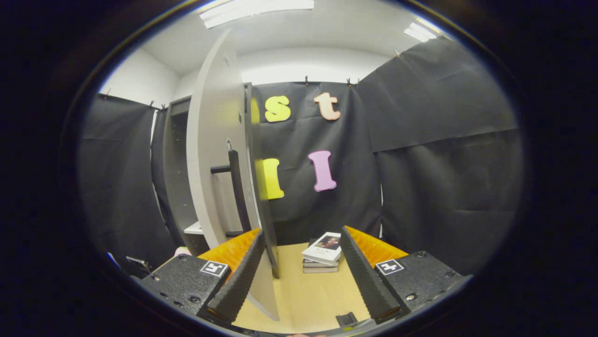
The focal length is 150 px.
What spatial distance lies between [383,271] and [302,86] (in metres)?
1.235

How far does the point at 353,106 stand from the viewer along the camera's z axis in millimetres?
976

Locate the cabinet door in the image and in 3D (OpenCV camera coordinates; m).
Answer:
[219, 154], at (-0.125, -0.031, 0.208)

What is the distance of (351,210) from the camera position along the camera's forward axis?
3.139ft

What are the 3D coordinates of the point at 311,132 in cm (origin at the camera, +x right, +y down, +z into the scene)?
(7.9, -30.0, 95.8)

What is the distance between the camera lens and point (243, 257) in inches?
3.55

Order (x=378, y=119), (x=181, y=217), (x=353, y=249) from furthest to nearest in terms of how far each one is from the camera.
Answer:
(x=378, y=119), (x=181, y=217), (x=353, y=249)

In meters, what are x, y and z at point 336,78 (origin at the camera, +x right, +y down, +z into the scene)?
(0.306, -0.896, 1.007)

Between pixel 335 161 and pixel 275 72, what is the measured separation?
972mm

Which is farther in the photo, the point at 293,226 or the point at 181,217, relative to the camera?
the point at 293,226

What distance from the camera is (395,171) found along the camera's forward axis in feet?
2.666

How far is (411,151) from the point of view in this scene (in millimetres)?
680

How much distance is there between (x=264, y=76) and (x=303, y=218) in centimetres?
126.8

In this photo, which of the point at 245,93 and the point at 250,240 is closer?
the point at 250,240

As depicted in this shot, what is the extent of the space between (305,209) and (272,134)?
60.0cm

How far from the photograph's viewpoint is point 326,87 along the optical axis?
38.99 inches

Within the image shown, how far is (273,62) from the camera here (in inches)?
38.73

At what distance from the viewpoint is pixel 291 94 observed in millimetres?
969
